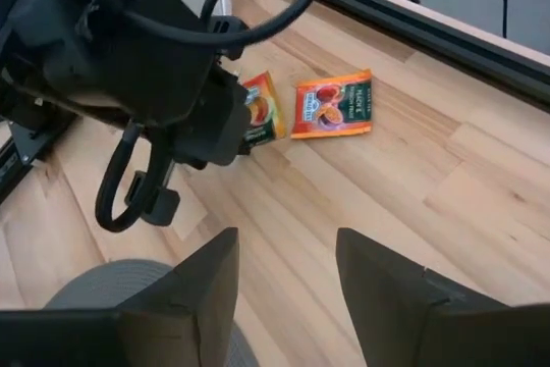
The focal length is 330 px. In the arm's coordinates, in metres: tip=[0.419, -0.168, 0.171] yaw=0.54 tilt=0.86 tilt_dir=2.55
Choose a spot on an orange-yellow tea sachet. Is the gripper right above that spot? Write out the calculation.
Orange-yellow tea sachet: at (334, 98)
Where the gripper would land: (374, 288)
Error right in the picture ≈ -0.013 m
Error up in the picture ≈ 0.176 m
Picture right, in the arm's axes = (cos(yaw), sin(yaw)) = (cos(0.54), sin(0.54)) = (0.858, 0.514)
Picture up, in the arm's axes = (-sin(yaw), cos(yaw)) = (-0.514, 0.858)
Move = error right × picture right + error up × picture up = -0.013 × (0.858, 0.514) + 0.176 × (-0.514, 0.858) = (-0.102, 0.144) m
Goal = tip + move = (0.419, -0.168) + (-0.102, 0.144) = (0.317, -0.024) m
Length of the move = √((-0.102)² + 0.144²) = 0.176 m
Lined up (within 0.02 m)? 0.176 ≥ 0.02, so no
